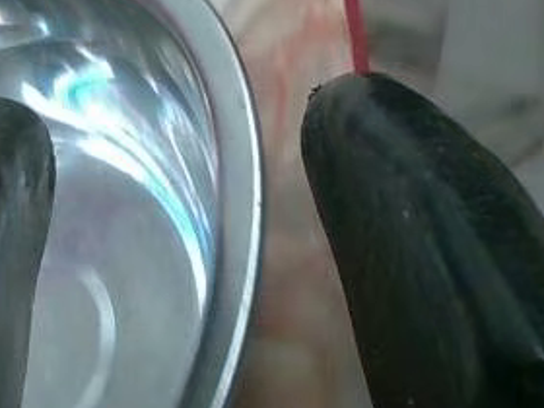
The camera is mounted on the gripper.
In this image, which is closer: the surface at <337, 102> or the surface at <67, 18>?
surface at <337, 102>
the surface at <280, 67> further than 10 in from cam
Reply YES or NO.
NO
the depth at the surface at <354, 57>? In inches, please. Digits only.
6.2
